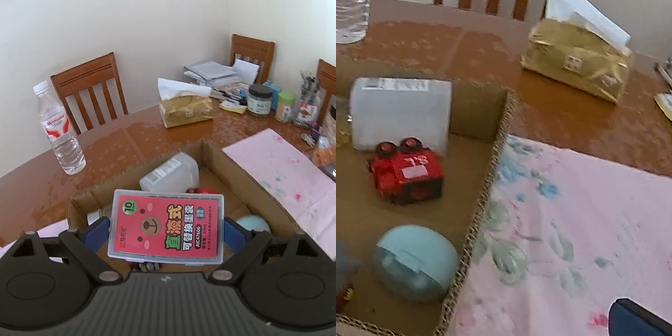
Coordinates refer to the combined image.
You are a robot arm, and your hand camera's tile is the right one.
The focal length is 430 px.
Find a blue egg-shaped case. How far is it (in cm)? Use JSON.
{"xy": [416, 263], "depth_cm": 27.3}
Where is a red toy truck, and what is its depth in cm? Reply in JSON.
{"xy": [407, 171], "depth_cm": 32.4}
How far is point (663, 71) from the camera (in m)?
0.59
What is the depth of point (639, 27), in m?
1.20
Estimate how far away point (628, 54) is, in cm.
47.9
